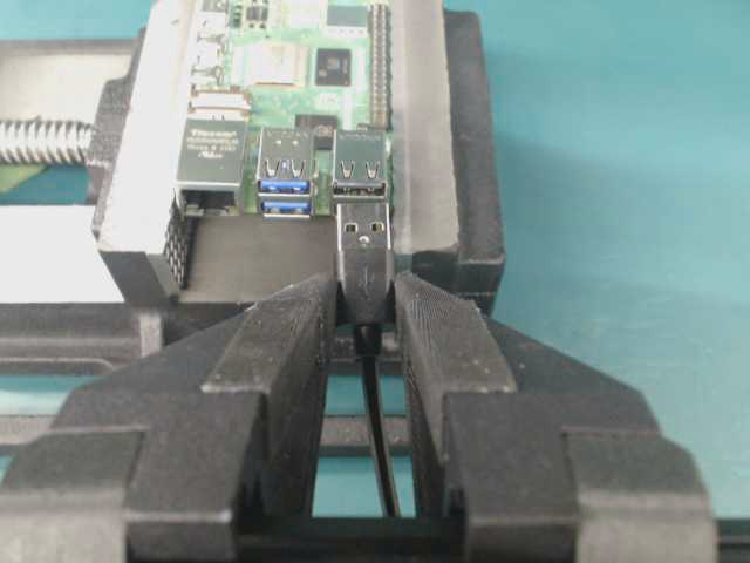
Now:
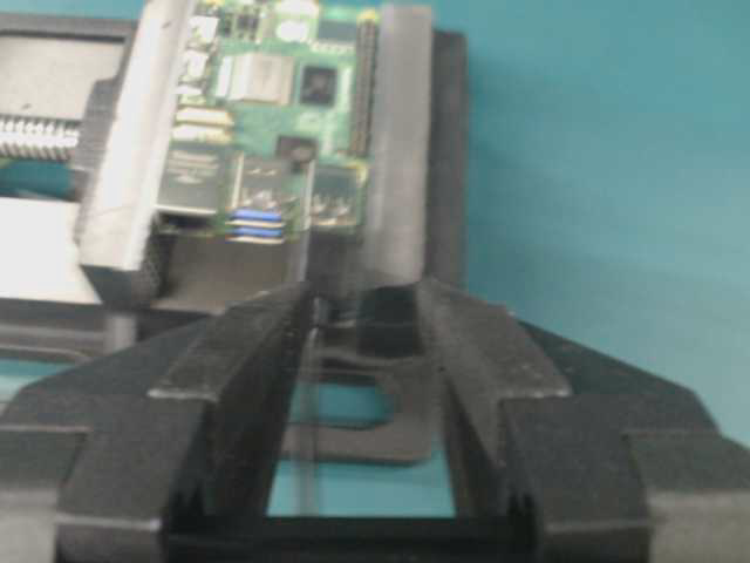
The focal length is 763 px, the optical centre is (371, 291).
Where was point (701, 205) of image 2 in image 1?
[731, 174]
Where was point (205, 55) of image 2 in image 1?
[217, 45]
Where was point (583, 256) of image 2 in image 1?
[615, 231]
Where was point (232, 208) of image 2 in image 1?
[256, 180]
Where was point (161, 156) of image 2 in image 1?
[178, 140]
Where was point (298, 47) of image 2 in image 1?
[309, 32]
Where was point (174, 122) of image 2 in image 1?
[189, 108]
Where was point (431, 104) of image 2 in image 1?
[449, 79]
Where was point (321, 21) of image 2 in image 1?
[331, 7]
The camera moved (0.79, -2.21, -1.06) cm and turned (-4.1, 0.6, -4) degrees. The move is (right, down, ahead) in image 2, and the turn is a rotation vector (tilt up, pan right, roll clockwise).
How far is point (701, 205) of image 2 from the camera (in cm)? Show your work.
Same point in image 1: (731, 174)
Lens distortion: small
With the camera's turn undone = (731, 174) rotated by (4.1, -0.6, 4) degrees = (735, 144)
Disparity in y = 144 - 205 = -61 px
Pixels from centre = 144 - 291 = -147 px
Depth = (focal length * move down - pixels from centre * move ahead) / disparity = (763 * (-2.21) - (-147) * (-1.06)) / (-61) = (-1686.23 - 155.82) / (-61) = -1842.05 / (-61) = 30.2 cm
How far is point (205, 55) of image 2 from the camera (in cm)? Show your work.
Same point in image 1: (217, 45)
Lens distortion: small
With the camera's turn undone = (217, 45) rotated by (4.1, -0.6, 4) degrees = (224, -28)
Disparity in y = -28 - 55 = -83 px
Pixels from centre = -28 - 291 = -319 px
Depth = (focal length * move down - pixels from centre * move ahead) / disparity = (763 * (-2.21) - (-319) * (-1.06)) / (-83) = (-1686.23 - 338.14) / (-83) = -2024.37 / (-83) = 24.4 cm
